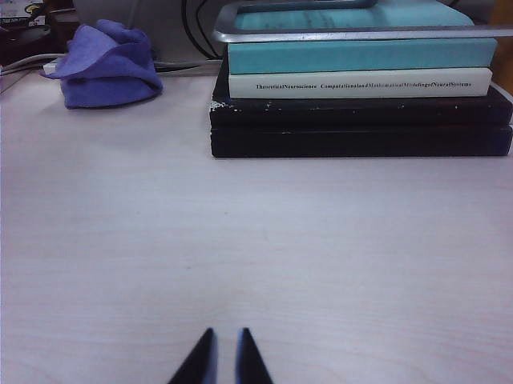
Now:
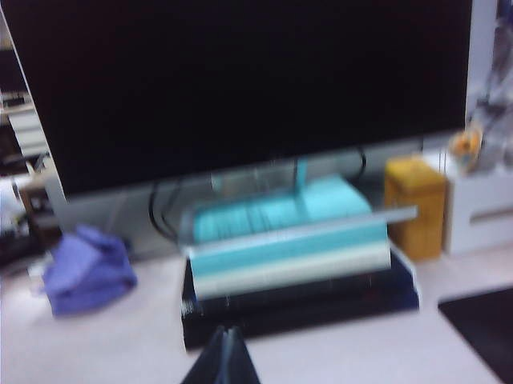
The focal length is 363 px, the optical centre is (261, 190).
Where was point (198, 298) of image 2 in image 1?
[232, 96]
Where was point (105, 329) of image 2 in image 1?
[121, 126]
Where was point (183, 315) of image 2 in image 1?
[213, 109]
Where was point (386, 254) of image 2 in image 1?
[485, 79]
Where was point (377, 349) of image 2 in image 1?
[447, 185]
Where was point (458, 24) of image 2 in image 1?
out of view
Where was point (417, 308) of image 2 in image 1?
[503, 153]
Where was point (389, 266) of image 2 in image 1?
[485, 92]
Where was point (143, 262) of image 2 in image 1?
[171, 77]
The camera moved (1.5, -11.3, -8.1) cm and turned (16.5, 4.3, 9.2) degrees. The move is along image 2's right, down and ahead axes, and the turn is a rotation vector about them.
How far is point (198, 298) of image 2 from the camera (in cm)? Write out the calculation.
Same point in image 1: (232, 96)
Lens distortion: small
With the camera's turn undone = (232, 96) rotated by (-16.5, -4.3, -9.2) degrees = (199, 210)
Disparity in y = 210 - 298 = -88 px
Pixels from centre = 210 - 190 = 20 px
Depth = (focal length × move down - pixels from centre × move ahead) / disparity = (363 × (-11.3) - 20 × (-8.1)) / (-88) = (-4101.9 - (-162)) / (-88) = -3939.9 / (-88) = 44.8 cm
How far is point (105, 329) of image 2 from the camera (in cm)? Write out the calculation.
Same point in image 1: (121, 126)
Lens distortion: small
With the camera's turn undone = (121, 126) rotated by (-16.5, -4.3, -9.2) degrees = (88, 257)
Disparity in y = 257 - 329 = -72 px
Pixels from centre = 257 - 190 = 67 px
Depth = (focal length × move down - pixels from centre × move ahead) / disparity = (363 × (-11.3) - 67 × (-8.1)) / (-72) = (-4101.9 - (-542.7)) / (-72) = -3559.2 / (-72) = 49.4 cm
